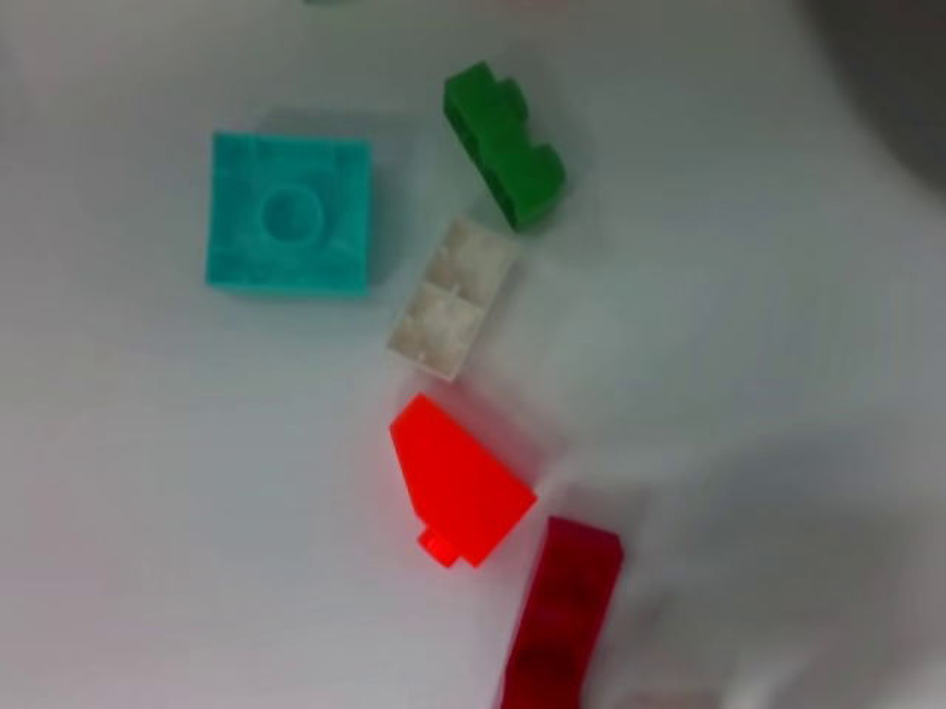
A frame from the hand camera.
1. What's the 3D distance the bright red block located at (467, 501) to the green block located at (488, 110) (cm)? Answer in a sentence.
Measured point to point, the bright red block located at (467, 501) and the green block located at (488, 110) are 8.0 centimetres apart.
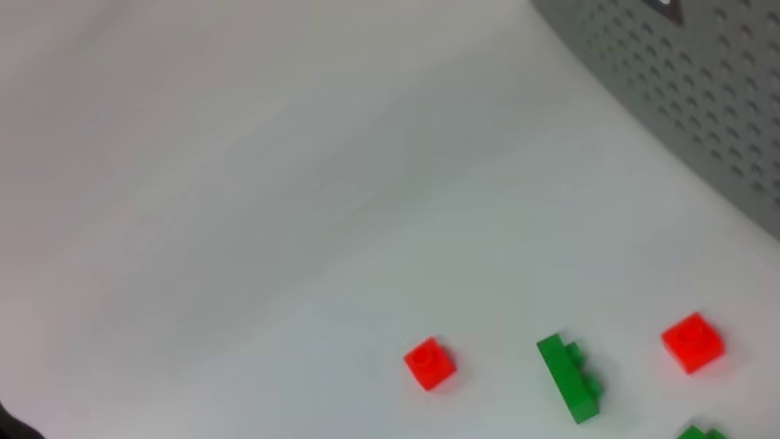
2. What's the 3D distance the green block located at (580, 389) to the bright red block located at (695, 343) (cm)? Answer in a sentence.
Measured point to point, the green block located at (580, 389) and the bright red block located at (695, 343) are 4.4 centimetres apart.
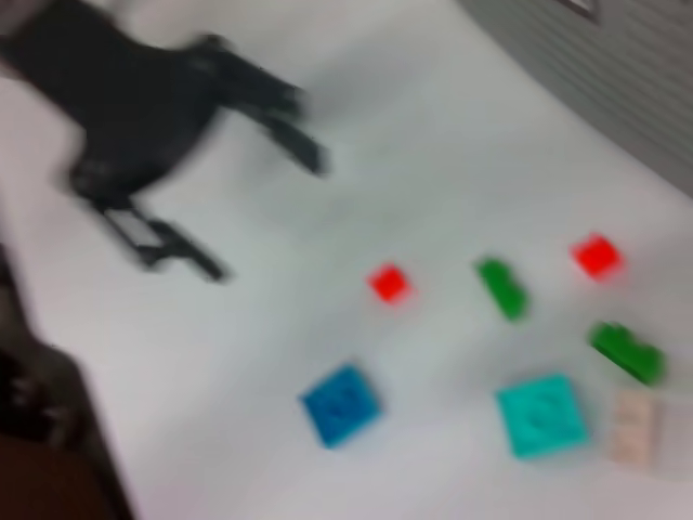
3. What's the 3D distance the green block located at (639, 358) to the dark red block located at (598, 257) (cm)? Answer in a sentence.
Measured point to point, the green block located at (639, 358) and the dark red block located at (598, 257) are 5.2 centimetres apart.
